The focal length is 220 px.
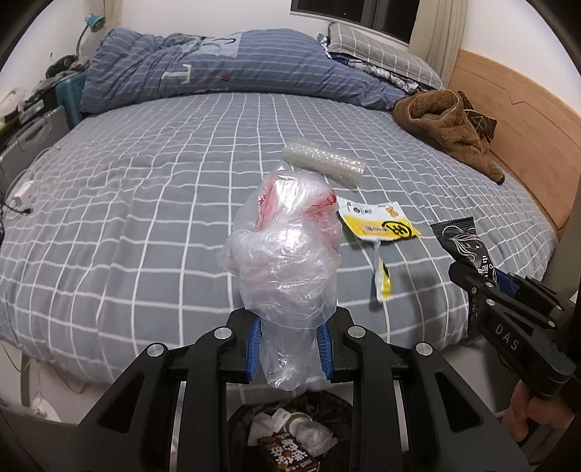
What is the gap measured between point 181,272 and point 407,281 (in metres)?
0.24

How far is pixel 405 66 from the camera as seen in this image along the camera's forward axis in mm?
726

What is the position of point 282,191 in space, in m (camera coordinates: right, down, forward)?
(-0.002, -0.020, 0.093)

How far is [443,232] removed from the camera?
15.8cm

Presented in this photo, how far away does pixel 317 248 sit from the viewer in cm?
8.7

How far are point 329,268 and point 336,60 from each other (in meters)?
1.04

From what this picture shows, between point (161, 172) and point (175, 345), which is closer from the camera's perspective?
point (175, 345)

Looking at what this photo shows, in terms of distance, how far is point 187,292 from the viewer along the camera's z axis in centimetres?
18.8

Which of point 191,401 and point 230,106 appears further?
point 230,106

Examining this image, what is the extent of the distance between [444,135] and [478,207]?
13.19 inches

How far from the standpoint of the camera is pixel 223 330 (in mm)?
76

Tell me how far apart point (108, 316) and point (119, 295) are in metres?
0.03

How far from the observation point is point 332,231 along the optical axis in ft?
0.32

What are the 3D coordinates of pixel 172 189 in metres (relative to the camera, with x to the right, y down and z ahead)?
(-0.165, -0.069, 0.283)

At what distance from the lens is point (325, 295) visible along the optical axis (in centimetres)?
8.4

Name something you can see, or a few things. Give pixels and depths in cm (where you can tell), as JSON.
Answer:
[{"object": "brown fleece garment", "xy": [447, 127], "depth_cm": 54.7}, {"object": "crumpled clear plastic bag", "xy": [287, 247]}, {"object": "wooden headboard", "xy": [527, 120]}, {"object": "charger", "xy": [20, 198]}, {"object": "blue quilt", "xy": [225, 65], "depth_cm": 64.2}, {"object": "bed", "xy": [145, 218], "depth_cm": 23.7}]

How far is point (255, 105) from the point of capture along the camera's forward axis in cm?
63.2

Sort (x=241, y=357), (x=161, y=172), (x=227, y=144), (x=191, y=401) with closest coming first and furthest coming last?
(x=191, y=401), (x=241, y=357), (x=161, y=172), (x=227, y=144)
